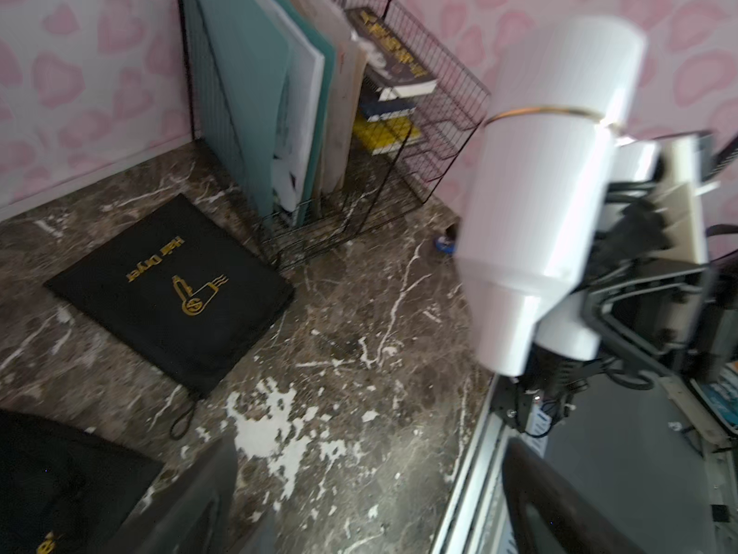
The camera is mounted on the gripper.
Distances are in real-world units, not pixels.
- Between the spot at [341, 64] and the spot at [669, 337], how far is it? Reply in plain English.
- Straight-line distance, the spot at [669, 337] to the spot at [341, 64]: 41.0 cm.
- What depth would a depth sensor at the camera report for the spot at [669, 337]? Answer in a sentence.
- Seen from the camera, the spot at [669, 337] lies at a depth of 18.2 cm.
- Which is closer: the spot at [191, 74], the spot at [341, 64]? Answer in a sentence.
- Comparing the spot at [191, 74] with the spot at [341, 64], the nearer to the camera is the spot at [341, 64].
- Could you tell me how far apart the spot at [46, 162] and the spot at [252, 409] really are? Answer in a sentence.
- The straight-line distance between the spot at [46, 162] and the spot at [252, 409] is 45.1 cm.
- Please tell me the depth of the spot at [491, 522] as seen from the camera. Answer in a sentence.
- The distance from the camera to the spot at [491, 522] is 46.2 cm.
- Kindly provide the distance between the spot at [491, 522] and the spot at [67, 134]. Answer in a sentence.
- The spot at [491, 522] and the spot at [67, 134] sit about 82.0 cm from each other.
- What's the distance to the spot at [67, 134] from the camera position? Answer in a sentence.
- In this image, the depth of the spot at [67, 134] is roughly 44.7 cm.
